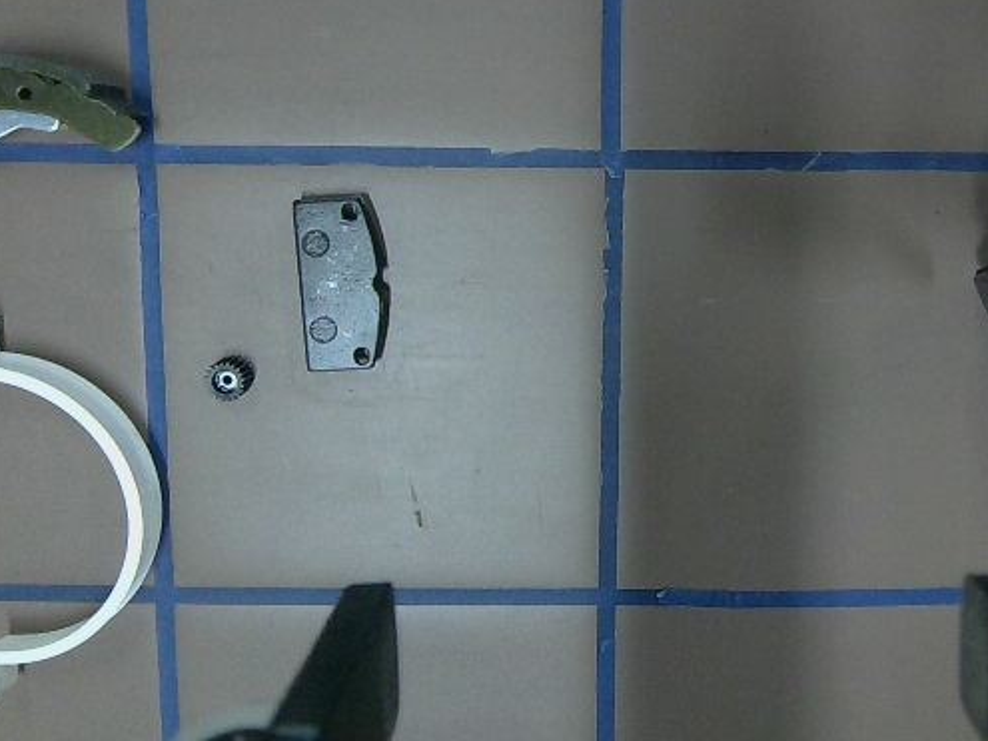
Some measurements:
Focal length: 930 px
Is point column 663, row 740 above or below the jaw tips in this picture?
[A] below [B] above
A
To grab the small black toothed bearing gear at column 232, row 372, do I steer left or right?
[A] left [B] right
A
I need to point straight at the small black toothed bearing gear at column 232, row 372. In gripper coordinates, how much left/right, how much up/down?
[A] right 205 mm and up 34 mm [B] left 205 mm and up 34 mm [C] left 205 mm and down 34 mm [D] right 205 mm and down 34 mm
C
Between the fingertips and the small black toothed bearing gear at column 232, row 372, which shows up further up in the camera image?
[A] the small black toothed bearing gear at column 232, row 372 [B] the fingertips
A
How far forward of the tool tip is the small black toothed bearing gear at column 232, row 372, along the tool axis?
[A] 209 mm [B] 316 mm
B
